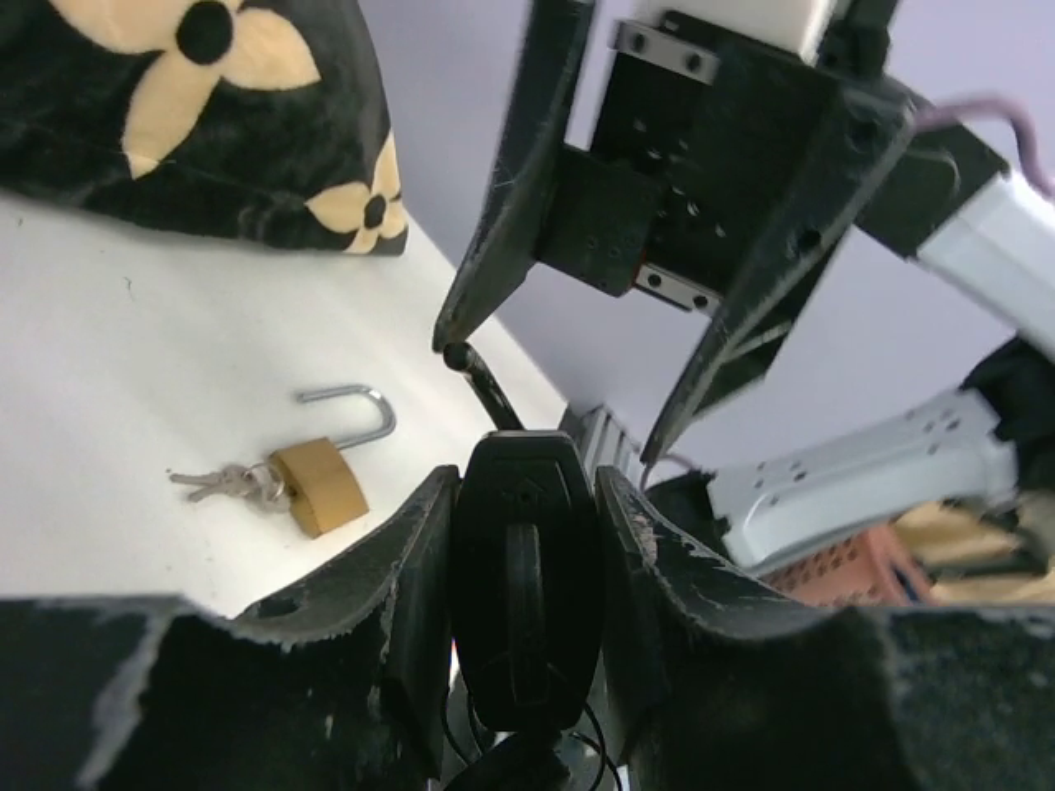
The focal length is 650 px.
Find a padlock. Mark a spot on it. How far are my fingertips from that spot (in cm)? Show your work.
Where the fingertips would meet: pixel (527, 477), depth ~ 14.9 cm
Padlock: pixel (327, 498), depth ~ 38.4 cm
Forward = object depth - fingertip depth = 38.4 - 14.9 = 23.5 cm
Right of the fingertips ~ -12.3 cm
Down from the fingertips ~ 4.3 cm
Straight-line distance = sqrt(forward**2 + right**2 + down**2) = sqrt(23.5**2 + (-12.3)**2 + 4.3**2) = 26.9 cm
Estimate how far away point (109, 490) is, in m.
0.304
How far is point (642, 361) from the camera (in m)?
0.798
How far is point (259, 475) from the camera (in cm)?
37.0
